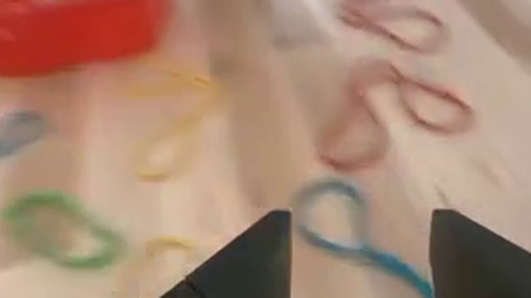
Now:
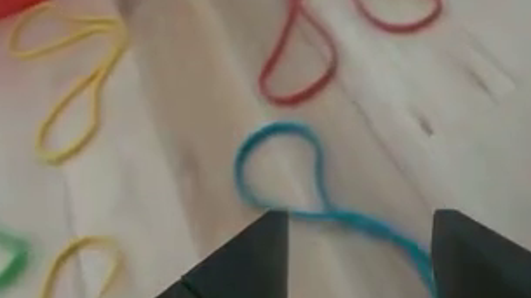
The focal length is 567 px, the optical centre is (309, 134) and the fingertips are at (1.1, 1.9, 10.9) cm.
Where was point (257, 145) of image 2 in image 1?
[314, 193]
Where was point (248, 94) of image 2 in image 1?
[310, 155]
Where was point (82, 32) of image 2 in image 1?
[182, 85]
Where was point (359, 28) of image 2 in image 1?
[403, 122]
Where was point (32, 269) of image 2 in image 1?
[123, 256]
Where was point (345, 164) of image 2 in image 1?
[380, 218]
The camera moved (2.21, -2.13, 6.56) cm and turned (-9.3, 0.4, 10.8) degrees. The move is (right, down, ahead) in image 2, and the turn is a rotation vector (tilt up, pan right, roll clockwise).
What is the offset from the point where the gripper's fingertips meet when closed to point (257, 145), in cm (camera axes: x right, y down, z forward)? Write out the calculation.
In image 1: (314, 193)
Lens distortion: small
Corrected for the turn = (314, 193) rotated by (9.3, -0.4, -10.8) degrees = (312, 100)
Shift in x = 312 - 257 = 55 px
Pixels from centre = 312 - 309 = 3 px
Depth = (focal length · move right - pixels from centre · move ahead) / shift = (567 · 2.21 - 3 · 6.56) / 55 = (1253.07 - 19.68) / 55 = 1233.39 / 55 = 22.4 cm
Right of the camera = (x - centre x) · depth / focal length = (257 - 309) · 22.4 / 567 = -2.1 cm
Down from the camera = (y - centre y) · depth / focal length = (145 - 134) · 22.4 / 567 = 0.4 cm
From the fingertips = (right, down, depth) - fingertips = (-2.1, 0.4, 22.4) - (1.1, 1.9, 10.9) = (-3.2, -1.5, 11.5) cm
Between the fingers? no
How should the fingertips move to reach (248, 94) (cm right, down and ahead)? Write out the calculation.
In image 1: (310, 155)
Lens distortion: small
Corrected for the turn = (310, 155) rotated by (9.3, -0.4, -10.8) degrees = (301, 63)
Shift in x = 301 - 248 = 53 px
Pixels from centre = 301 - 309 = -8 px
Depth = (focal length · move right - pixels from centre · move ahead) / shift = (567 · 2.21 - (-8) · 6.56) / 53 = (1253.07 - (-52.48)) / 53 = 1305.55 / 53 = 24.6 cm
Right of the camera = (x - centre x) · depth / focal length = (248 - 309) · 24.6 / 567 = -2.6 cm
Down from the camera = (y - centre y) · depth / focal length = (94 - 134) · 24.6 / 567 = -1.7 cm
From the fingertips = (right, down, depth) - fingertips = (-2.6, -1.7, 24.6) - (1.1, 1.9, 10.9) = (-3.7, -3.6, 13.7) cm
Between the fingers? no
